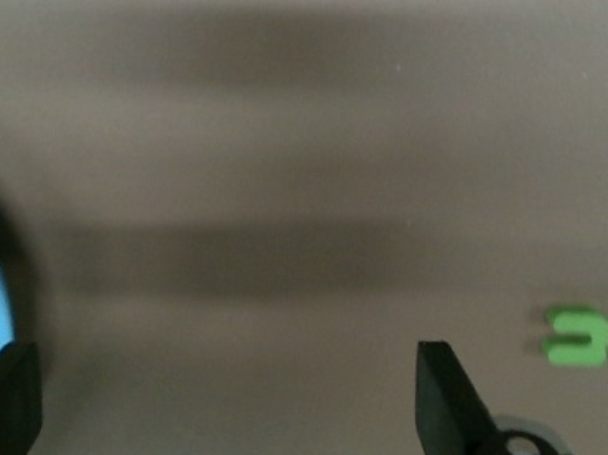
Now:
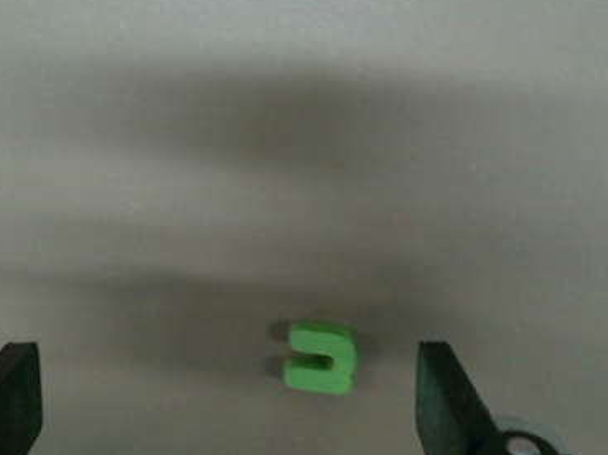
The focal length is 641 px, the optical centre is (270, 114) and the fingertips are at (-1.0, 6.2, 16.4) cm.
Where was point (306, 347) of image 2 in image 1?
[567, 328]
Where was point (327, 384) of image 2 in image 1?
[585, 359]
